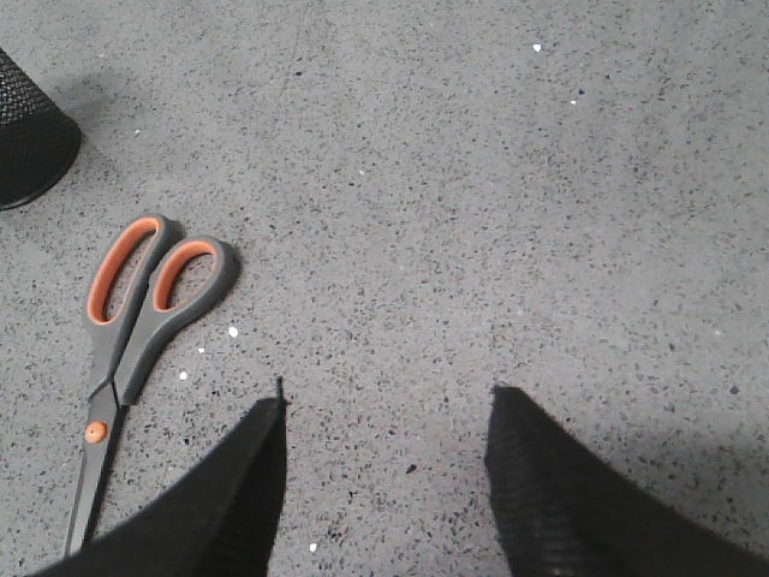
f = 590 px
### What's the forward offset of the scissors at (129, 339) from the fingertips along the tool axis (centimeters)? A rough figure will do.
17

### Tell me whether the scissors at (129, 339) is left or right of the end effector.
left

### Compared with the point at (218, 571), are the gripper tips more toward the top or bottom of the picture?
top

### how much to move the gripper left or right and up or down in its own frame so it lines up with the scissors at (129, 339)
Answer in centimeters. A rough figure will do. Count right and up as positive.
-13, -6

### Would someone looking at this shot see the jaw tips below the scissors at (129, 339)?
yes

